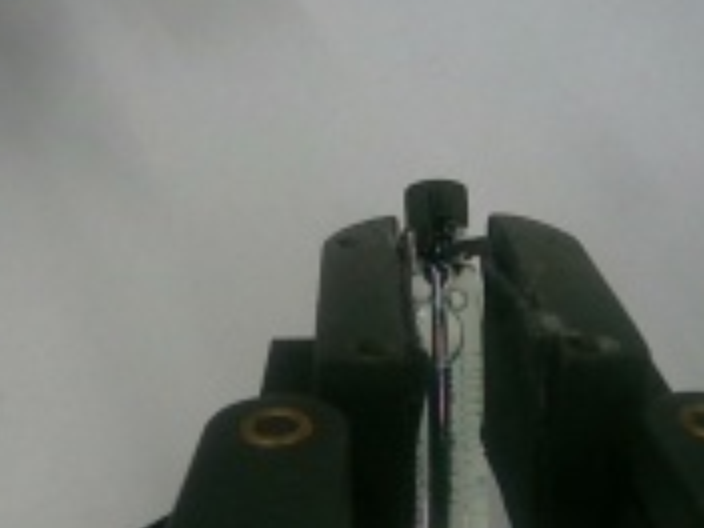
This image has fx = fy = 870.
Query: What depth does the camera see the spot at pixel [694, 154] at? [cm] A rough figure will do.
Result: Roughly 15 centimetres.
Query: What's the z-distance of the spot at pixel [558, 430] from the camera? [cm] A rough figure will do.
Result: Roughly 8 centimetres.
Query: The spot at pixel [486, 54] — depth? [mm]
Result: Roughly 176 millimetres.
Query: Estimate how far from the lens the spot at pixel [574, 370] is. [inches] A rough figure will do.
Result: 3 inches from the camera.
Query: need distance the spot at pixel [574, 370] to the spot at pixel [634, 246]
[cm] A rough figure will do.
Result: Looks like 8 centimetres.
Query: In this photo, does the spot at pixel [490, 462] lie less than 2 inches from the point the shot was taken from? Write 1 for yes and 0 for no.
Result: 0
